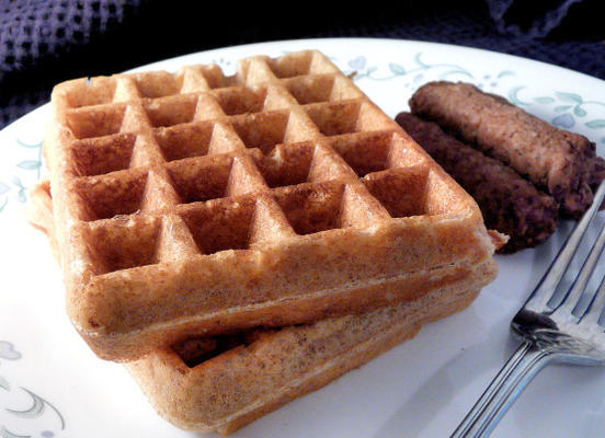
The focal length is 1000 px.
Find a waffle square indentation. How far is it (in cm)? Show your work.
Position in the image: (220, 225)
Edges: (187, 227), (252, 219)
Size in the image = √((252 − 187)² + (227 − 219)²) = 65 px
True size ≈ 1.7 cm
Distance from the camera = focal length × true size / size in the image = 1000 × 1.7 / 65 = 26.2 cm
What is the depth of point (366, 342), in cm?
26.6
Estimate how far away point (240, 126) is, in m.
0.298
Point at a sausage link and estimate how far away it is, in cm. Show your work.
Position in the image: (515, 140)
Edges: (421, 88), (596, 184)
Size in the image = √((596 − 421)² + (184 − 88)²) = 200 px
True size ≈ 6.4 cm
Distance from the camera = focal length × true size / size in the image = 1000 × 6.4 / 200 = 32.0 cm
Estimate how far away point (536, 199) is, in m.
0.301
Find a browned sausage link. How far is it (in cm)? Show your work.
Position in the image: (489, 186)
Edges: (401, 113), (548, 237)
Size in the image = √((548 − 401)² + (237 − 113)²) = 192 px
True size ≈ 5.9 cm
Distance from the camera = focal length × true size / size in the image = 1000 × 5.9 / 192 = 30.7 cm
